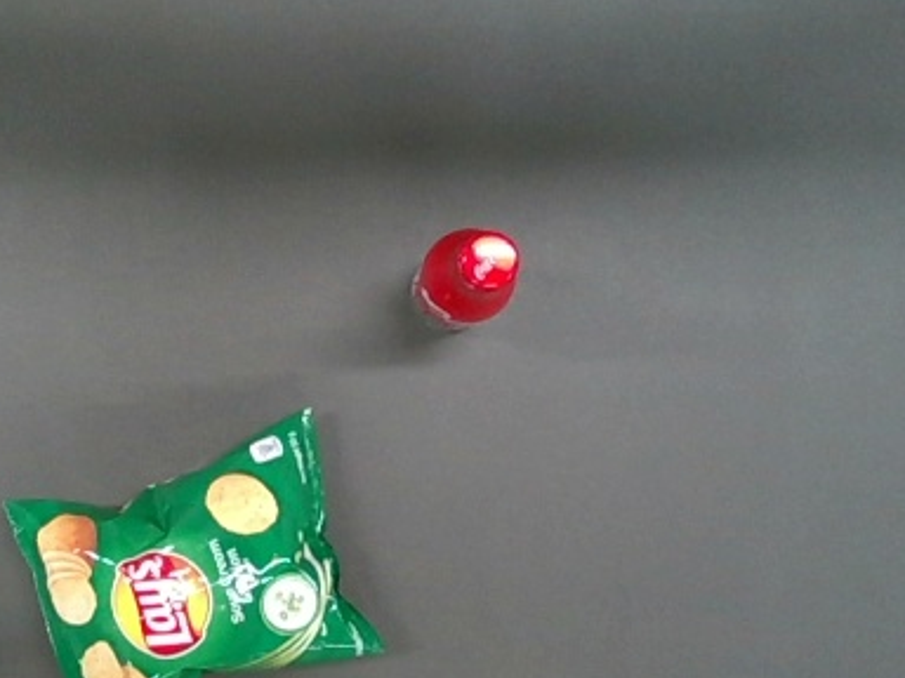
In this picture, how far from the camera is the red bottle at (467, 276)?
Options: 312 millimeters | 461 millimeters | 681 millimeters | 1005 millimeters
461 millimeters
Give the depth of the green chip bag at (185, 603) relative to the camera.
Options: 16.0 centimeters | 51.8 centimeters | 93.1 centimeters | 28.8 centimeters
51.8 centimeters
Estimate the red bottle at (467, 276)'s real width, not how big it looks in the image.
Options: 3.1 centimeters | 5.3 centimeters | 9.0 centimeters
5.3 centimeters
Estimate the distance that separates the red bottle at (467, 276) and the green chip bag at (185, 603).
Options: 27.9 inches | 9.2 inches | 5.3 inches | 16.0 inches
9.2 inches
